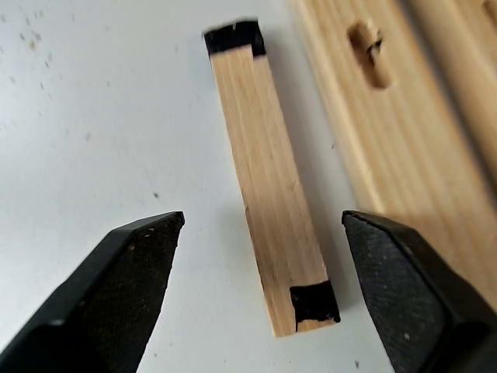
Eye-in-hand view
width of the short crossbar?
26 millimetres
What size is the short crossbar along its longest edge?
140 millimetres
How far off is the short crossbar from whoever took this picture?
107 millimetres
